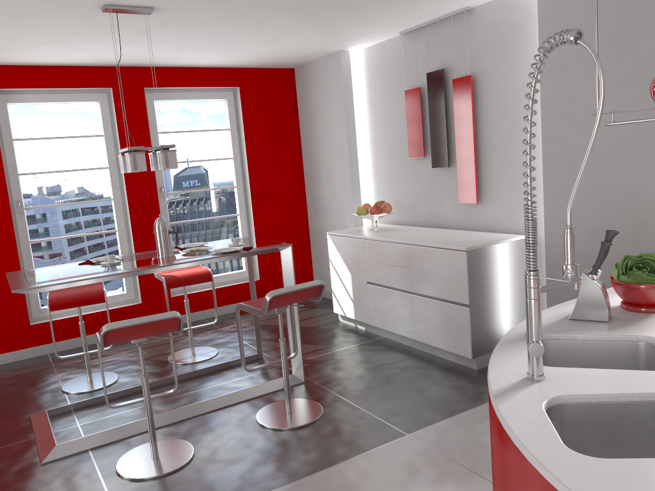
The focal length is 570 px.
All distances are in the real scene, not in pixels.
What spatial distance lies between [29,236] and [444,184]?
3797 mm

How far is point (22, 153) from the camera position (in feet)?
16.9

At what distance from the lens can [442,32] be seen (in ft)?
15.2

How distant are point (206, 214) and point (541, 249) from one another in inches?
137

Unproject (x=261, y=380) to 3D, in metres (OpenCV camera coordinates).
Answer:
(-0.48, 0.99, 4.15)

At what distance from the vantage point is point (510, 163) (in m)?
4.25

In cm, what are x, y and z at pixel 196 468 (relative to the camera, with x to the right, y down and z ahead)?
(-69, 118, 298)

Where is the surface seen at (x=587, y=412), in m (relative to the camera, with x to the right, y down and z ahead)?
(0.68, 0.43, 1.47)

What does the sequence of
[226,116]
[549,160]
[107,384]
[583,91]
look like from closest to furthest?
[583,91]
[549,160]
[107,384]
[226,116]

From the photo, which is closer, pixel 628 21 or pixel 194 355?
pixel 628 21

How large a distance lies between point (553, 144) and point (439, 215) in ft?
4.80

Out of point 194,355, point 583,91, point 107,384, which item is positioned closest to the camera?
point 583,91

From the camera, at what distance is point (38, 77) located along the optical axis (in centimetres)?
505

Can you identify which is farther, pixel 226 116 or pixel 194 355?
pixel 226 116

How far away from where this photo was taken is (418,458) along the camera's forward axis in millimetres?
2894

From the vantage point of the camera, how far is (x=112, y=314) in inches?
218

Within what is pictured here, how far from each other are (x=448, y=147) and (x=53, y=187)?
11.9 ft

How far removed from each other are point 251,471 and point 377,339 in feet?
7.02

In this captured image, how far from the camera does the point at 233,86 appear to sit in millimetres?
5999

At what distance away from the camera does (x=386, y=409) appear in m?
3.49

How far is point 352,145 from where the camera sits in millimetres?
5708

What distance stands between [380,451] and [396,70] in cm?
350

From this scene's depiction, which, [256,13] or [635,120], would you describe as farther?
[256,13]
